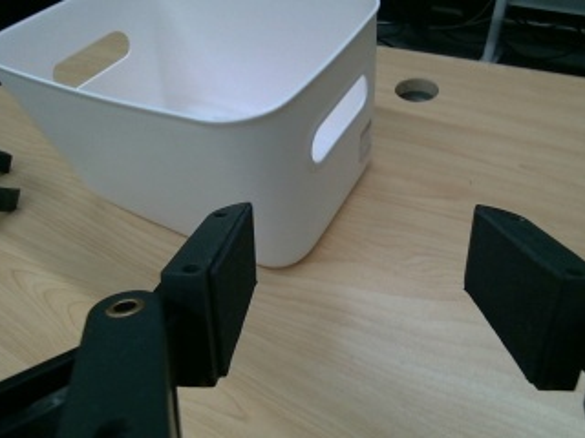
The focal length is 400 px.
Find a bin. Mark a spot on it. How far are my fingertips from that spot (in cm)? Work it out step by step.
Where the fingertips would meet: pixel (359, 249), depth ≈ 11.2 cm
Bin: pixel (169, 165), depth ≈ 24.6 cm
Forward = object depth − fingertip depth = 24.6 − 11.2 = 13.4 cm
Right of the fingertips ≈ -10.7 cm
Down from the fingertips ≈ -4.2 cm
Total distance = √(forward² + right² + down²) = √(13.4² + (-10.7)² + (-4.2)²) = 17.7 cm
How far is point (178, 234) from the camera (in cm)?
34.4
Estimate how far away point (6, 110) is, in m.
0.503
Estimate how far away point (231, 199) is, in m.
0.243
